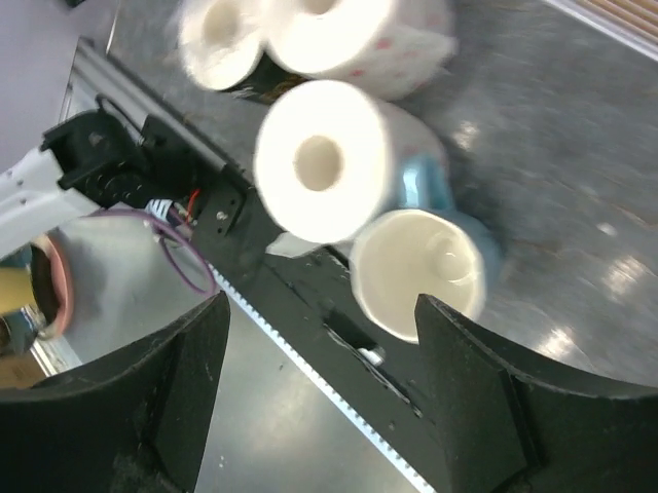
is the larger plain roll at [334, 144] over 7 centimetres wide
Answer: Yes
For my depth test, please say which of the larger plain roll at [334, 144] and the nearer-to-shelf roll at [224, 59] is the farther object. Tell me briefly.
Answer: The nearer-to-shelf roll is farther.
